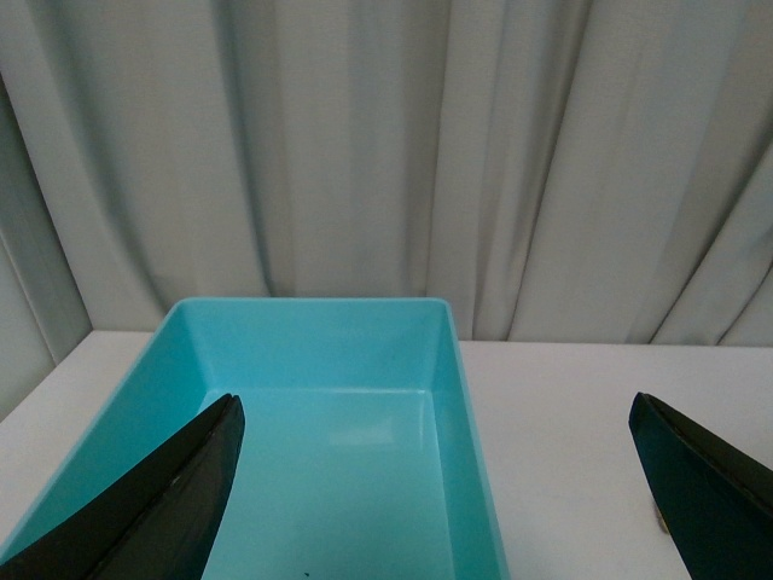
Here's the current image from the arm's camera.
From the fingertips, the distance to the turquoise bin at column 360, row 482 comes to 30 cm.
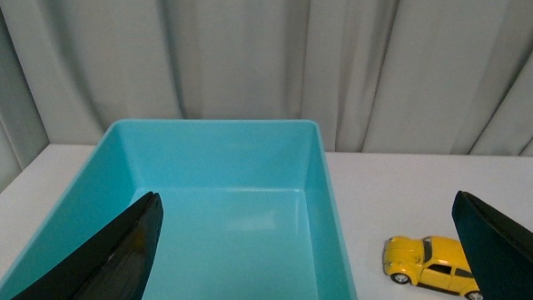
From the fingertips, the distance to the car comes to 30 cm.
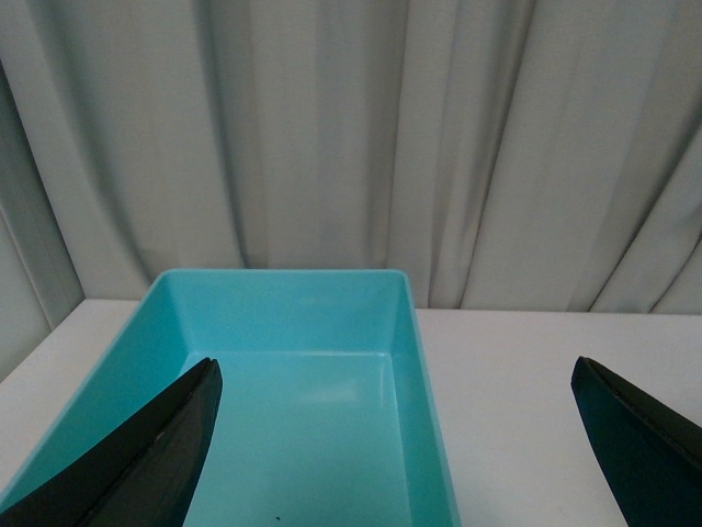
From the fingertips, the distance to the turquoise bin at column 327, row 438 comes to 31 cm.
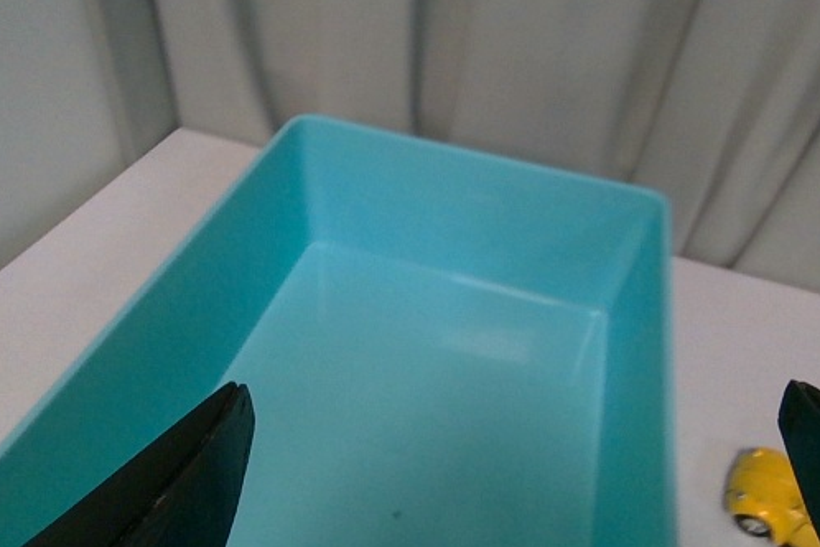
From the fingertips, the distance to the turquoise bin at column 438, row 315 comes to 34 cm.
